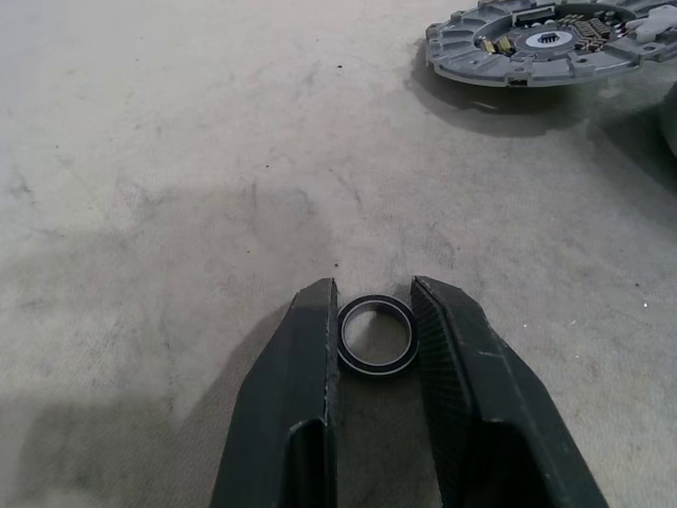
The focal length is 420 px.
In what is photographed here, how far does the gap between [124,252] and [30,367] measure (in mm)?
35

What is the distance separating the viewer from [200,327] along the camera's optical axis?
0.101 meters

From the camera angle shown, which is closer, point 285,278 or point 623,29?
point 285,278

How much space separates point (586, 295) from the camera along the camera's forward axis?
0.102 meters

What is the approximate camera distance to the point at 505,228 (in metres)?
0.116

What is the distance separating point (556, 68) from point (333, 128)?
7.4 centimetres

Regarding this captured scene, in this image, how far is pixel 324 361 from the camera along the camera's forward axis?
7.0 centimetres

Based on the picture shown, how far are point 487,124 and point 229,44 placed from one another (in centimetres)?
11.7

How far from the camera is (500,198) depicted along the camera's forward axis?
0.124m

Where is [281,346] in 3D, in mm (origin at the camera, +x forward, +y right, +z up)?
(76, -11, -17)

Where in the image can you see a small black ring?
(377,368)

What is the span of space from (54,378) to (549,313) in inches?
4.58

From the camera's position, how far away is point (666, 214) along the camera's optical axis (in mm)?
118

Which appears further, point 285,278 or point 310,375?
point 285,278

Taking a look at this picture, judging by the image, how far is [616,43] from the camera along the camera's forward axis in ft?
0.437

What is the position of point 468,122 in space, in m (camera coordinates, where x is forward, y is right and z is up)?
(0.146, 0.045, 0.047)

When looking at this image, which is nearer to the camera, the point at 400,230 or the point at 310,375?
the point at 310,375

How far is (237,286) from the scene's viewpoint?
10.8 cm
